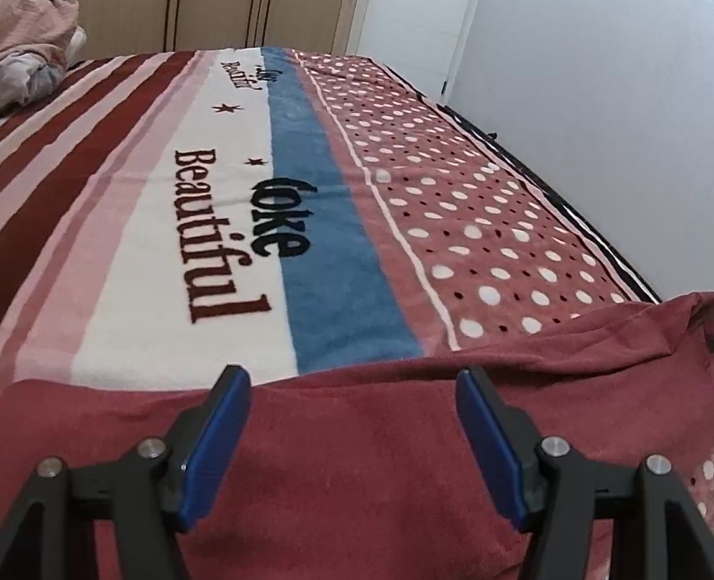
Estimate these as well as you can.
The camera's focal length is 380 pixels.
Input: The surface at (33, 169) and the surface at (489, 7): which one is nearer to the camera? Return JSON.
Output: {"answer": "surface at (33, 169)"}
Input: need distance the surface at (33, 169) to the surface at (391, 421)
(in cm) Return JSON.
Output: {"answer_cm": 51.0}
Input: At what distance from the camera does the surface at (422, 390) appear? (in cm) Return JSON.
Output: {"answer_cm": 20.7}
Input: Say the depth of the surface at (43, 280). (in cm) Return JSON.
Output: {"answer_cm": 22.1}
Input: What's the camera's distance to the surface at (391, 421)? (in cm) Return JSON.
Output: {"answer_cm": 19.2}
Input: How far does the surface at (479, 15) lie from the point of view of this shot? (in cm) Return JSON.
Output: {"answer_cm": 213.0}
Input: Range to the surface at (243, 167)? (in cm) Return JSON.
Output: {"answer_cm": 40.1}
Input: Calculate the distance from the surface at (422, 390) to the surface at (489, 7). (in cm) Return JSON.
Output: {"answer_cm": 286.1}
